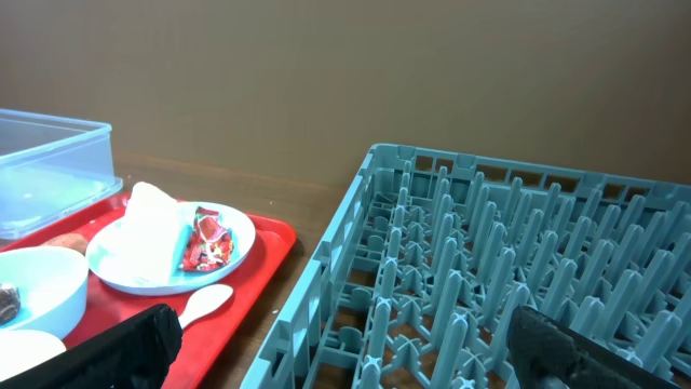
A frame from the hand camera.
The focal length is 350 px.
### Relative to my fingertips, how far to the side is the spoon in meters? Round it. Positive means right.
-0.14

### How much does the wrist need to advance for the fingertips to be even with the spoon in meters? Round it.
0.20

